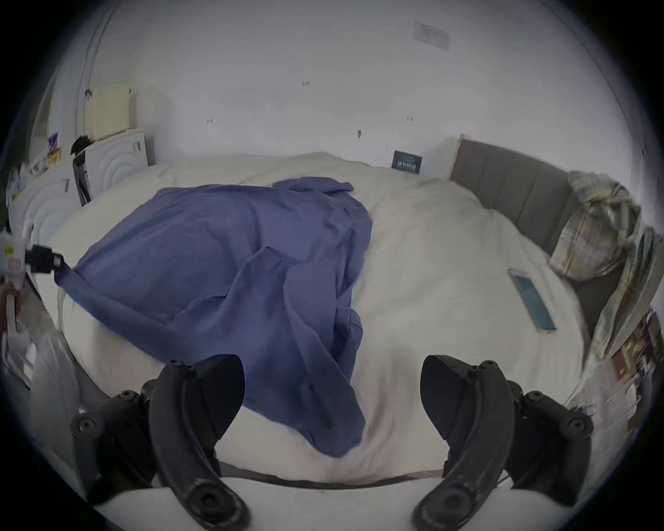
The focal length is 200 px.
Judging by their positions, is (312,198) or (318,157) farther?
(318,157)

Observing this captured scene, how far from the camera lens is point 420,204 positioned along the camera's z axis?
48.6cm

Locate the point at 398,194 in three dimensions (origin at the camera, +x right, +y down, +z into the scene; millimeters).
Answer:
(196, -212, 535)

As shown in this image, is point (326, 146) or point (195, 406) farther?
point (326, 146)

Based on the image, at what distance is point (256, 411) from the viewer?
129 mm

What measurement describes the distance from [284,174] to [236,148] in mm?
761

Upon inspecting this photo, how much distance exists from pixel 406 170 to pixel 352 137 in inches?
14.74

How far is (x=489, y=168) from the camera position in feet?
1.93

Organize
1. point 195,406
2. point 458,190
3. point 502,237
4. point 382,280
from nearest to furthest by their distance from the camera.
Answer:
point 195,406 < point 382,280 < point 502,237 < point 458,190

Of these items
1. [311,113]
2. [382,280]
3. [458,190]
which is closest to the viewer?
[382,280]

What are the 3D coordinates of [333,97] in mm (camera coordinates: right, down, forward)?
(6, -929, 826)

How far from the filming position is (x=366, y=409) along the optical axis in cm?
14.1

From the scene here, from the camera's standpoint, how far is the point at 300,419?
0.12 meters

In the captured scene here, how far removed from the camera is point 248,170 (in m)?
0.64

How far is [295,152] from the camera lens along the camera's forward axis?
103.7cm

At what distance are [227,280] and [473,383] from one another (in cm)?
26.2

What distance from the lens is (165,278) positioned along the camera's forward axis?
0.21 metres

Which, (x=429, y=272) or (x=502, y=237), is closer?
(x=429, y=272)

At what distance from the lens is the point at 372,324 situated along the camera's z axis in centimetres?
20.8

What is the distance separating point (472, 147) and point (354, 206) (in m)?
0.85

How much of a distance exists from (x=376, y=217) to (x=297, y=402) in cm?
36.0

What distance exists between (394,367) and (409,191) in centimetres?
56.3

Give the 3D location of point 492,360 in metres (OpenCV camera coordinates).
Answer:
(0.197, 0.115, 0.169)
